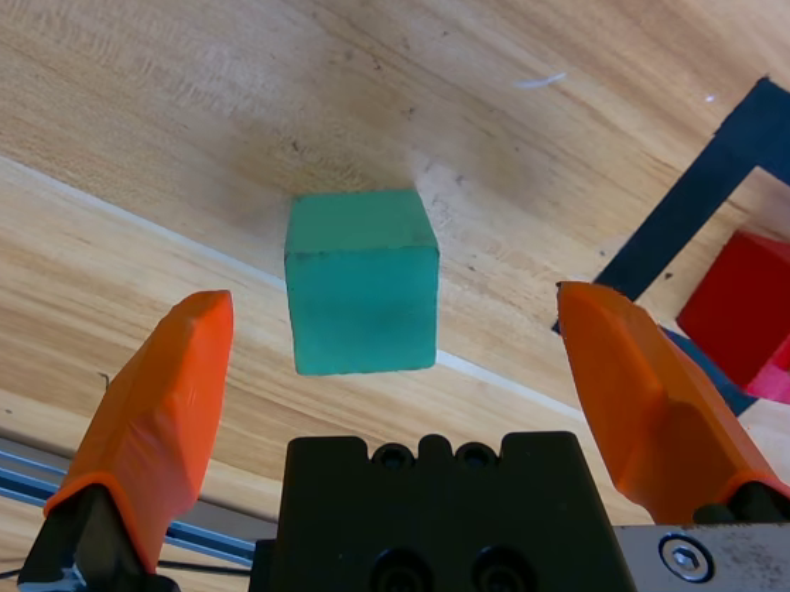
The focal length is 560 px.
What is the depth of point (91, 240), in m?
0.181
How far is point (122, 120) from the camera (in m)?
0.163
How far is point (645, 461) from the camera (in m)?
0.104
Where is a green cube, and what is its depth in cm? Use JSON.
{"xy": [361, 281], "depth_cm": 14.6}
